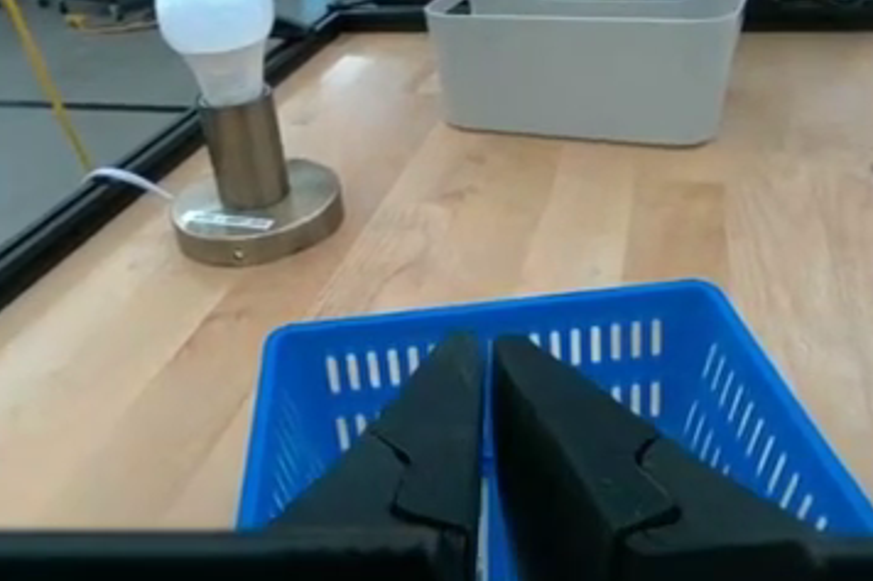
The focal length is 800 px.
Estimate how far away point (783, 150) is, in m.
0.475
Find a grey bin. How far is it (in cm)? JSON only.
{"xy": [560, 67], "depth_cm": 49.0}
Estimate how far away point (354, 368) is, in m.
0.280
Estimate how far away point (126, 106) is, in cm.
311.1
